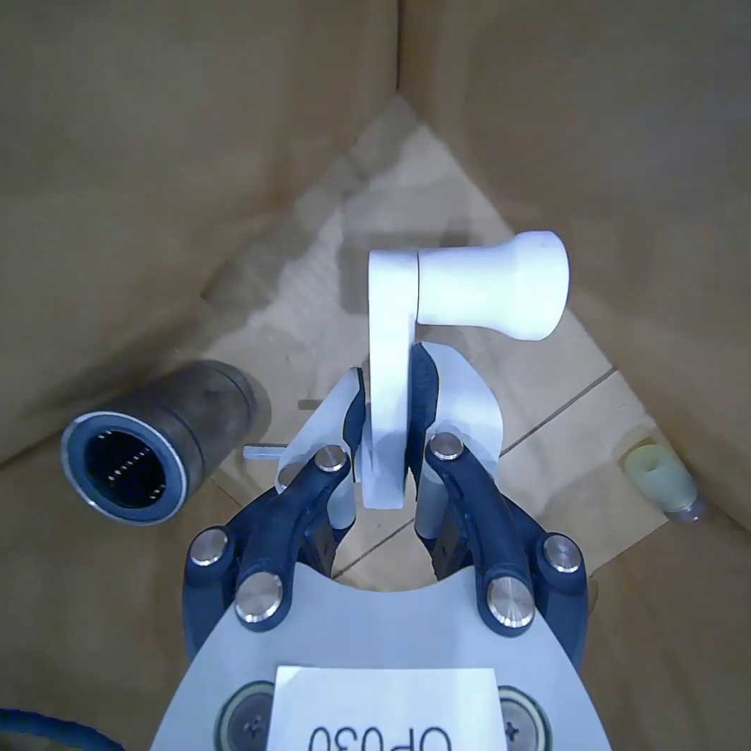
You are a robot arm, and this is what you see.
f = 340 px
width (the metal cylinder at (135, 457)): 0.049m
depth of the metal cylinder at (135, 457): 0.152m
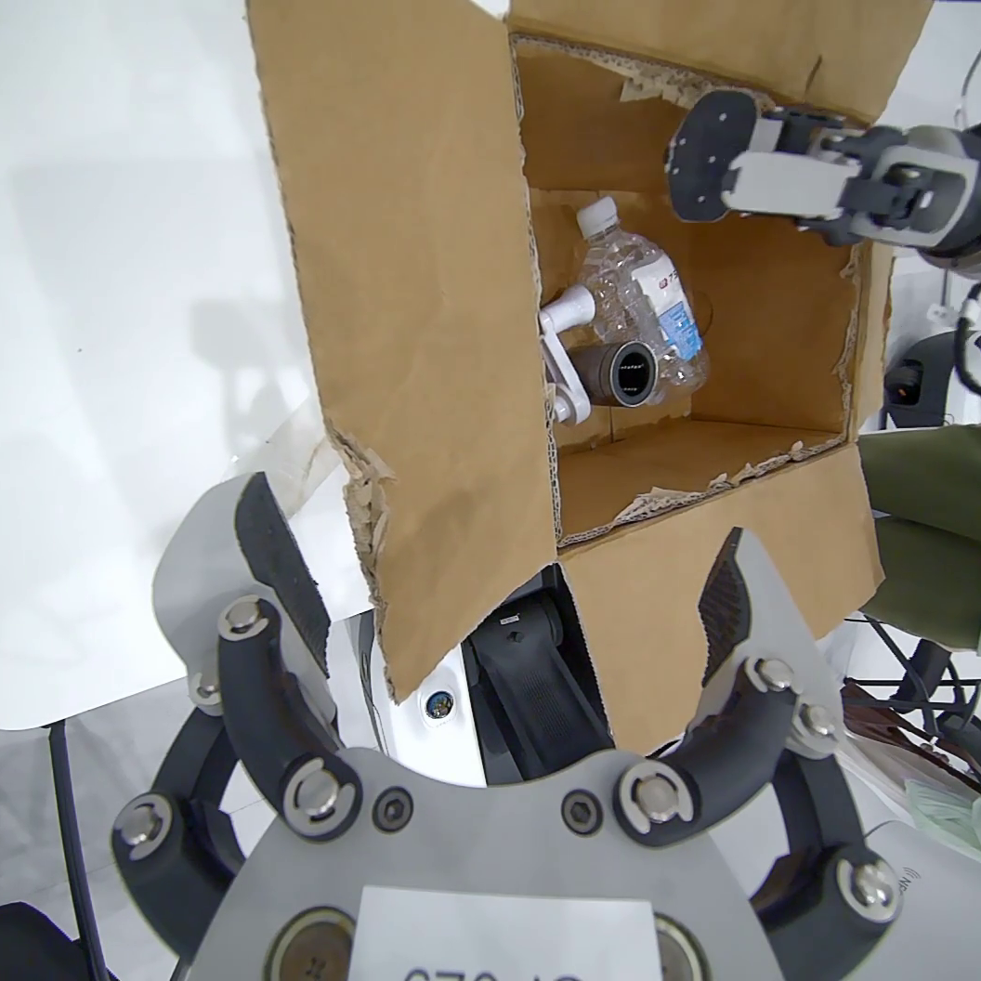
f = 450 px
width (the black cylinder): 0.056m
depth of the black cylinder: 0.326m
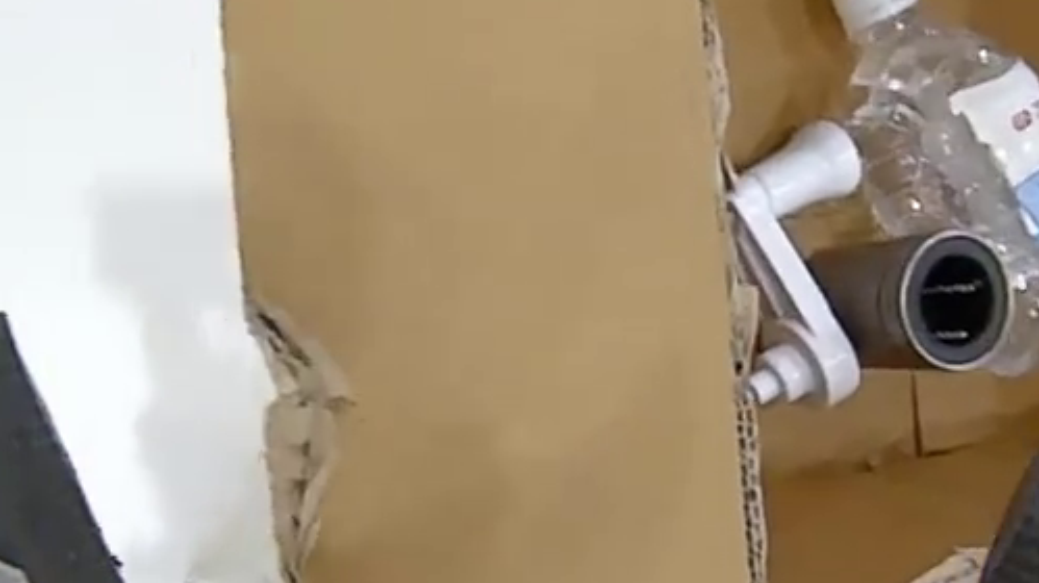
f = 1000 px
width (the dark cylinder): 0.062m
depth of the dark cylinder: 0.378m
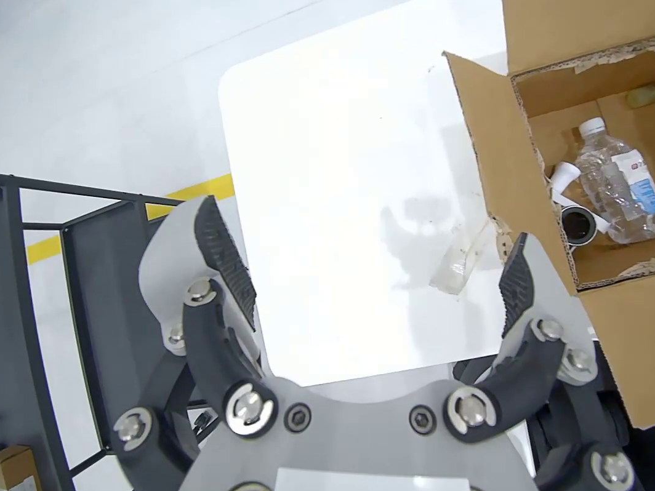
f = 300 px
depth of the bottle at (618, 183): 0.380m
